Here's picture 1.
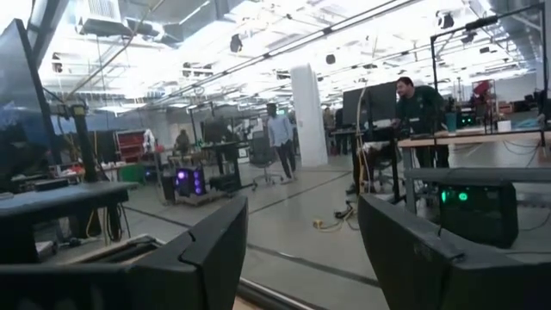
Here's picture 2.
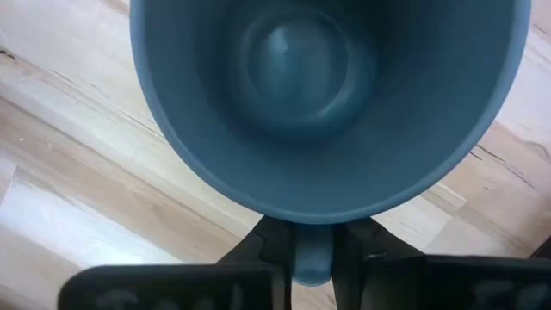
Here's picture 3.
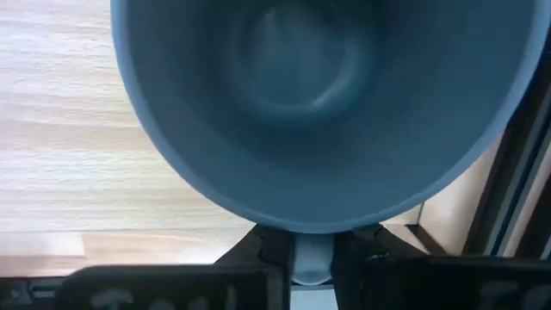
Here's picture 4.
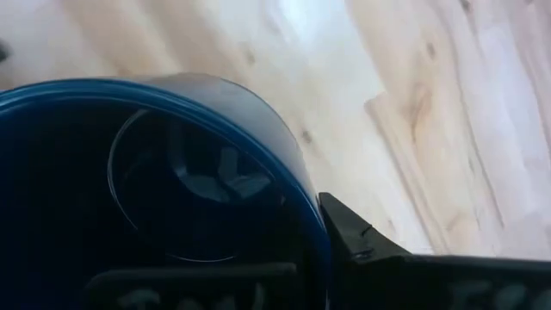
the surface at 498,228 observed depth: 0.27 m
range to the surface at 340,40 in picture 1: 5.33 m
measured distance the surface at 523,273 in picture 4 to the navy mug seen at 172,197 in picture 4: 0.14 m
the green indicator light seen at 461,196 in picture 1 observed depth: 2.29 m
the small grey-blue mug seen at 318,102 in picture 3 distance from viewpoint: 0.15 m
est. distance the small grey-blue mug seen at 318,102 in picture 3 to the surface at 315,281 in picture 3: 0.09 m
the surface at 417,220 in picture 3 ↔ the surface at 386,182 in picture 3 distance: 0.18 m
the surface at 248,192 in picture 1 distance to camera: 5.07 m
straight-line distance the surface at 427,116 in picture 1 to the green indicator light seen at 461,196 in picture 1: 0.97 m
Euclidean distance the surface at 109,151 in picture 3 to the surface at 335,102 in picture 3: 0.16 m
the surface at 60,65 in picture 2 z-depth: 0.16 m
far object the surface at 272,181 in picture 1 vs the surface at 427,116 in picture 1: The surface at 272,181 in picture 1
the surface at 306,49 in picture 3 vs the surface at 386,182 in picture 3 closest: The surface at 386,182 in picture 3
